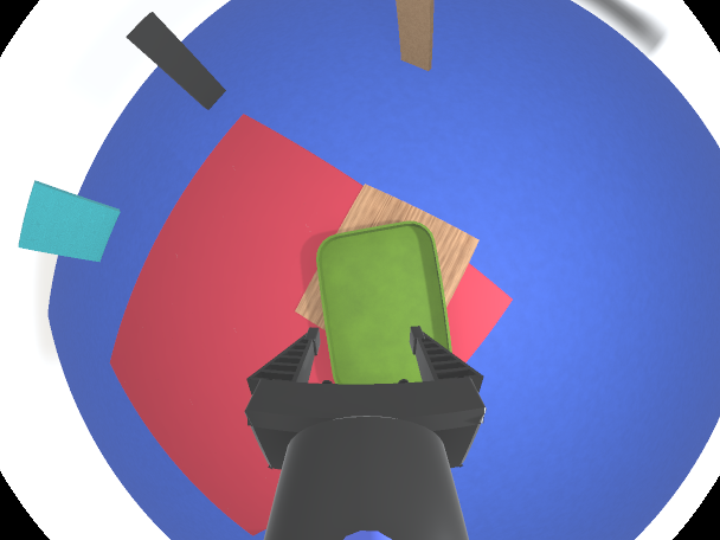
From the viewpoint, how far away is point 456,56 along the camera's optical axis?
131.8cm

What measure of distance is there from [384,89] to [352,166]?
617 mm

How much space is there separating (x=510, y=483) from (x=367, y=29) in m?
3.431

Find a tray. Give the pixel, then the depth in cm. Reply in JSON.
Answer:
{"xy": [380, 301], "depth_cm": 42.4}

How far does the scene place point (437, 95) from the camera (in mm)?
1312

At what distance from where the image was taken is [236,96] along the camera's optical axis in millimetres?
1602

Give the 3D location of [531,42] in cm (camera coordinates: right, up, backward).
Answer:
(145.2, 191.8, -122.3)

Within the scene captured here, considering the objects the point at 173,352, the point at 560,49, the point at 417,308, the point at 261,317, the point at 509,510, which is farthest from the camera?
the point at 560,49

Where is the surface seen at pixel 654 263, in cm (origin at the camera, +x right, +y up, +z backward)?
(202.8, 2.6, -94.2)

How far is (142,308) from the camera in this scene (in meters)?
0.534

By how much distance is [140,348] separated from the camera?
52.7 centimetres

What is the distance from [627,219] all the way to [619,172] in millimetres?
350

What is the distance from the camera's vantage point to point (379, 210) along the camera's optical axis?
443mm

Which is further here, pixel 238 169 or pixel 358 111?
pixel 358 111

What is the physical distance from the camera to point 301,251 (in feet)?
1.516

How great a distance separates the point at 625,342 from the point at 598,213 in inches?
32.94

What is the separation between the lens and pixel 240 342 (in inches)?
18.41

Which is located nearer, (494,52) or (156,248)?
(156,248)
